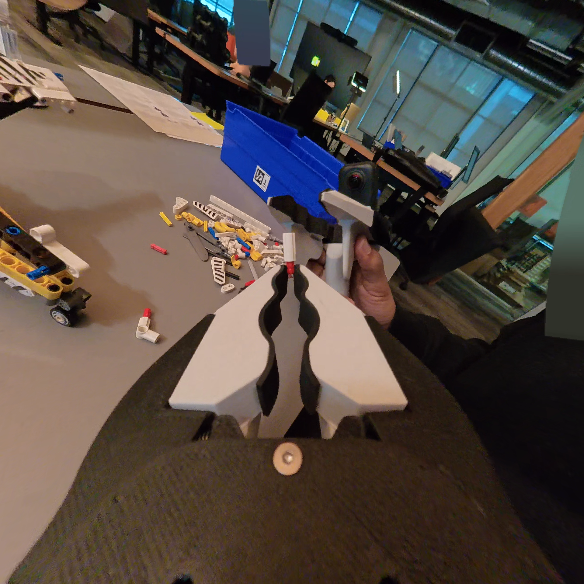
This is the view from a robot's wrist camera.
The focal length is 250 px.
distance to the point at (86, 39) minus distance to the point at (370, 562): 11.0 ft
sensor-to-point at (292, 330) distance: 0.9 ft
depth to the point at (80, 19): 11.3 ft
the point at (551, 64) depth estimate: 12.5 ft
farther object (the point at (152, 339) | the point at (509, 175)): The point at (509, 175)
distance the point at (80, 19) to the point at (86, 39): 1.3 ft
